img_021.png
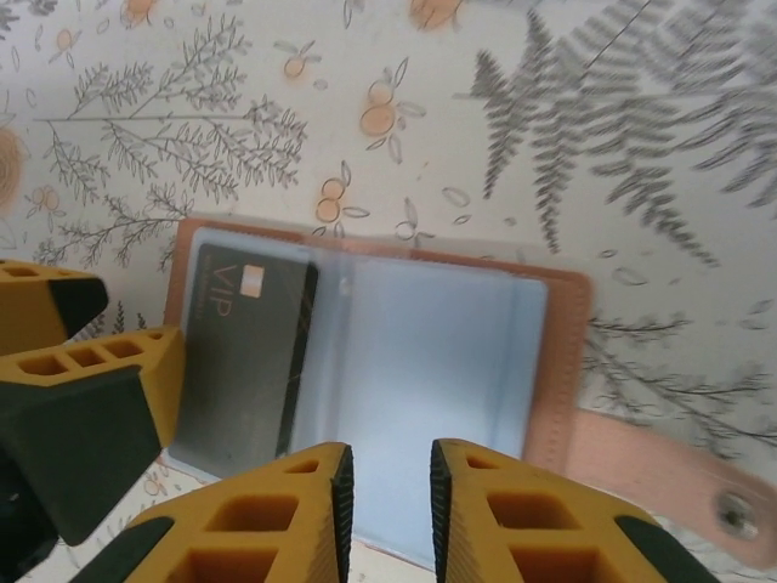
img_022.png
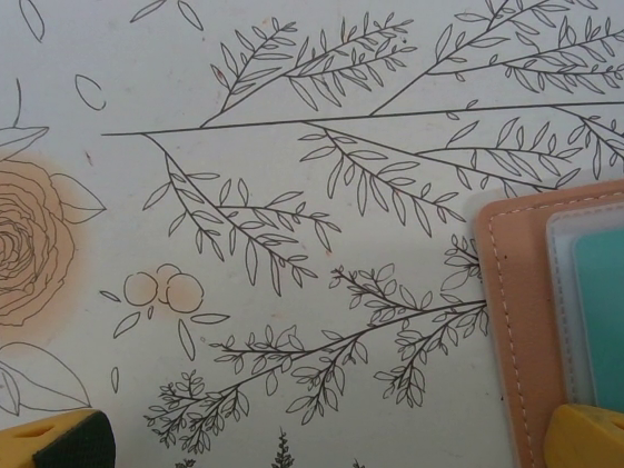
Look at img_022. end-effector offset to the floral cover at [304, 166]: 0.2 in left / 1.9 in up / 1.3 in forward
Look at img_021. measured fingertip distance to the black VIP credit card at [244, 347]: 3.9 in
